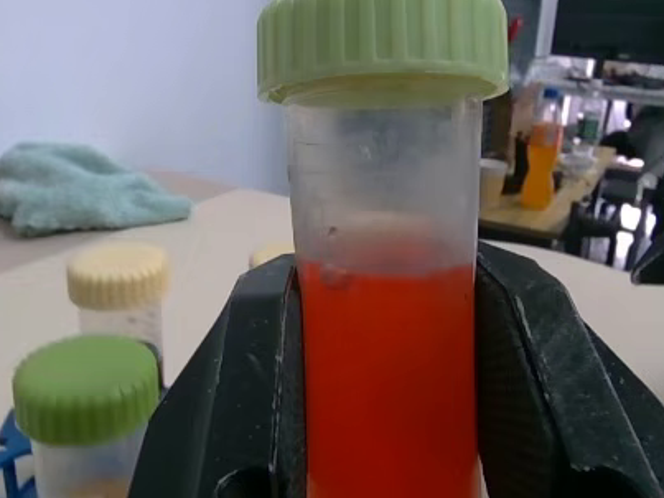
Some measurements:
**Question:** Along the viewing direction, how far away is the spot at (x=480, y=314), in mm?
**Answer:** Close to 85 mm.

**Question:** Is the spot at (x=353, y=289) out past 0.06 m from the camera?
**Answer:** Yes.

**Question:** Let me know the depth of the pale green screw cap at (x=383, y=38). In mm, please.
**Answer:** Close to 72 mm.

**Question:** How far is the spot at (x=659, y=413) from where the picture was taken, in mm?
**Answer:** Around 64 mm.

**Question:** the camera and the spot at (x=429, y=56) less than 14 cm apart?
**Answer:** Yes.

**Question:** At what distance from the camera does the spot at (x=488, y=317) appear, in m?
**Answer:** Looks like 0.081 m.

